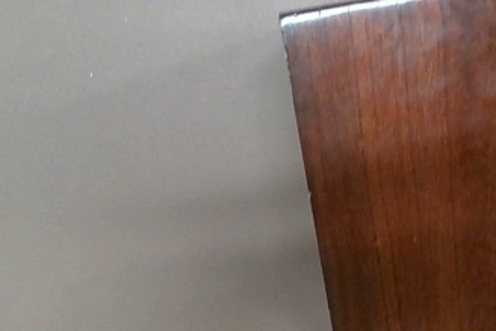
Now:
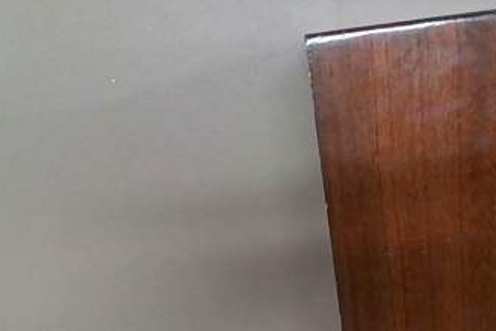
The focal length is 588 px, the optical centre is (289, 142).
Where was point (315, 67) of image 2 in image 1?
[291, 48]
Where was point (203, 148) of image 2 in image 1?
[187, 141]
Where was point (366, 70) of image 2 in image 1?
[346, 49]
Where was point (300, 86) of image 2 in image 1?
[284, 73]
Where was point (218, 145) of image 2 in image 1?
[202, 138]
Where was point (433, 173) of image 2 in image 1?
[421, 156]
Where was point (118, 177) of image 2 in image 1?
[101, 175]
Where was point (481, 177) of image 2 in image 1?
[472, 158]
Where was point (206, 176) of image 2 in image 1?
[191, 170]
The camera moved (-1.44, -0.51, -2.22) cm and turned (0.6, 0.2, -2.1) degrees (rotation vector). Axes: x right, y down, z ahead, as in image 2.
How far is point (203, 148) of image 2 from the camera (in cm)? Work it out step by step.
Match in image 1: (187, 141)
Lens distortion: small
Corrected for the turn = (187, 141) rotated by (-0.6, -0.2, 2.1) degrees = (185, 143)
Parallax in x = 185 − 203 = -18 px
Pixels from centre = 185 − 289 = -104 px
Depth = (focal length × move right − pixels from centre × move ahead) ÷ parallax = (588 × (-1.44) − (-104) × (-2.22)) ÷ (-18) = (-846.72 − 230.88) ÷ (-18) = -1077.6 ÷ (-18) = 59.9 cm
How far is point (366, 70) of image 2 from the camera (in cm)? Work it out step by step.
Match in image 1: (346, 49)
Lens distortion: small
Corrected for the turn = (346, 49) rotated by (-0.6, -0.2, 2.1) degrees = (347, 57)
Parallax in x = 347 − 366 = -19 px
Pixels from centre = 347 − 289 = 58 px
Depth = (focal length × move right − pixels from centre × move ahead) ÷ parallax = (588 × (-1.44) − 58 × (-2.22)) ÷ (-19) = (-846.72 − (-128.76)) ÷ (-19) = -717.96 ÷ (-19) = 37.8 cm
